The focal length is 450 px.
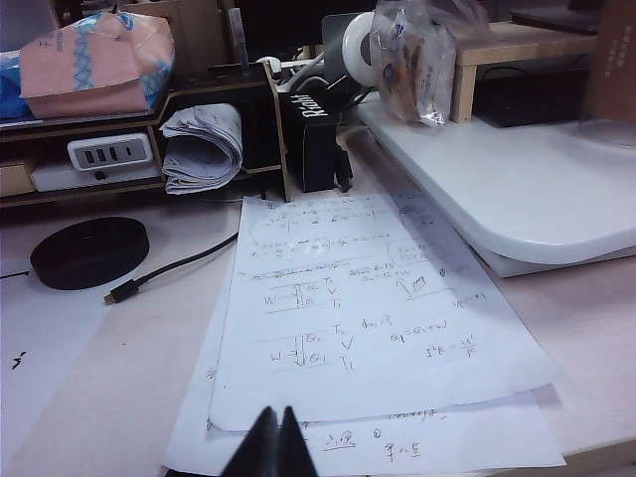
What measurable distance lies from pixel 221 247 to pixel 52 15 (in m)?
0.353

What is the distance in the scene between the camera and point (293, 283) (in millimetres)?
375

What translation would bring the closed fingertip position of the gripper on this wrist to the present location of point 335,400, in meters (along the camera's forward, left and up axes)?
(0.174, -0.016, -0.061)

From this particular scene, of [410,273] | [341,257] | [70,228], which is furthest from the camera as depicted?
[70,228]

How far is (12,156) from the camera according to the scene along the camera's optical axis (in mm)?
464

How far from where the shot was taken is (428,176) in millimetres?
414

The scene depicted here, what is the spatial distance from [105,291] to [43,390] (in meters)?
0.104

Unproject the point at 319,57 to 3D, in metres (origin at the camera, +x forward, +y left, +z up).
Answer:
(0.694, 0.007, 0.275)

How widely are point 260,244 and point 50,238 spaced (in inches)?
7.92

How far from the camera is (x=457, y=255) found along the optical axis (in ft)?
1.300

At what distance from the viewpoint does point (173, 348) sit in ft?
1.051

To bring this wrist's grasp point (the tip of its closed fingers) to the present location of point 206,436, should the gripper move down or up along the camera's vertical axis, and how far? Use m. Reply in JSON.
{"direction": "down", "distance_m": 0.075}

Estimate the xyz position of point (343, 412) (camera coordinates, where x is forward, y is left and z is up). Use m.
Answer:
(0.263, -0.011, -0.102)

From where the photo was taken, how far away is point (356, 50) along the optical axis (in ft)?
1.876

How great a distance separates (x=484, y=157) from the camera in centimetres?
44.2

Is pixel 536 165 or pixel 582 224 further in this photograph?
pixel 536 165

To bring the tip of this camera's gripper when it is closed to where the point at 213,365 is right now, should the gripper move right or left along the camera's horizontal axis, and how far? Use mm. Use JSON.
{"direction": "left", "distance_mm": 65}

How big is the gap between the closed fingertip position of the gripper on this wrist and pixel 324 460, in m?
0.164

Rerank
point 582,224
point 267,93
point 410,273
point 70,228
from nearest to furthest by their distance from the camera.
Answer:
point 582,224
point 410,273
point 70,228
point 267,93

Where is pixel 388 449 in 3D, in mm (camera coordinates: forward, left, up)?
(242, -34, -113)

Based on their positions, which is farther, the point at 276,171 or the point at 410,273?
the point at 276,171

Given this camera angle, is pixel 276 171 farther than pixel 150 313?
Yes

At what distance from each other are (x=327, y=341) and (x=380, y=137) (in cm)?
30.6

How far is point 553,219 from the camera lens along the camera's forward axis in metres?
0.336

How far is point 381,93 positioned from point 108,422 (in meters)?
0.444

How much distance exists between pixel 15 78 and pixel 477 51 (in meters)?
0.462

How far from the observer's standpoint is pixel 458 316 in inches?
12.96
